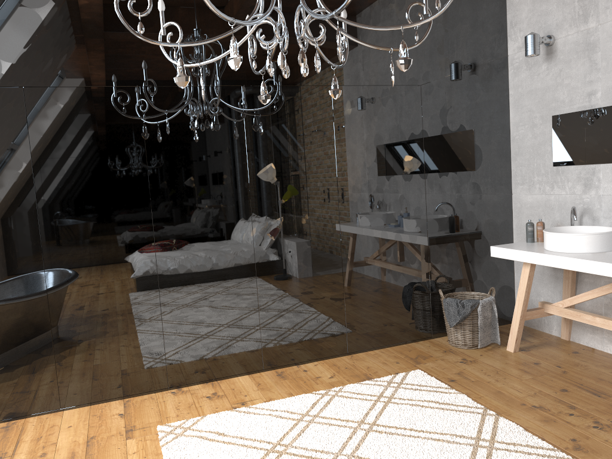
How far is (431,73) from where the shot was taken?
4.09 m

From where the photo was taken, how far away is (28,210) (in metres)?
3.19

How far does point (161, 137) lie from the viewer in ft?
11.2

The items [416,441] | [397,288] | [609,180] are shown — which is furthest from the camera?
[397,288]

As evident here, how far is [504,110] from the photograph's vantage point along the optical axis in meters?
4.35

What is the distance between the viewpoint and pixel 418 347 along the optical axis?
408 centimetres

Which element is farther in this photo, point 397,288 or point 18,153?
point 397,288

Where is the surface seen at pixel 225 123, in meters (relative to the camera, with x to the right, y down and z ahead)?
(-0.54, -0.71, 3.57)

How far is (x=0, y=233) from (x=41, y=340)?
0.69m

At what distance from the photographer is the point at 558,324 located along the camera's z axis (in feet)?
13.4

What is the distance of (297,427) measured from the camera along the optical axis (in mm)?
2881

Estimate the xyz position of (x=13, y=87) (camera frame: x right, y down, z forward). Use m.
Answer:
(-1.72, -0.83, 3.12)

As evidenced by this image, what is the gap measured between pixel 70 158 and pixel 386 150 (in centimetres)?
219

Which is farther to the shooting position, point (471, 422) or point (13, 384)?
point (13, 384)

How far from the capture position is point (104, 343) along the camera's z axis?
339 centimetres

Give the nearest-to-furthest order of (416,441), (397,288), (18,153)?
(416,441) → (18,153) → (397,288)

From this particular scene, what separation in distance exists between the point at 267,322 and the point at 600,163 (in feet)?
8.32

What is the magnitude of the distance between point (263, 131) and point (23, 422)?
93.2 inches

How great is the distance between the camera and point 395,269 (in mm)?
4098

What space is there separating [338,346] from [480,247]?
1.45 m

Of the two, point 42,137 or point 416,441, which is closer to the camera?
point 416,441

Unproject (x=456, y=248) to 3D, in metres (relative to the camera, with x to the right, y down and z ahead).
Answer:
(1.21, 0.15, 4.28)

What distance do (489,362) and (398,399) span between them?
895mm
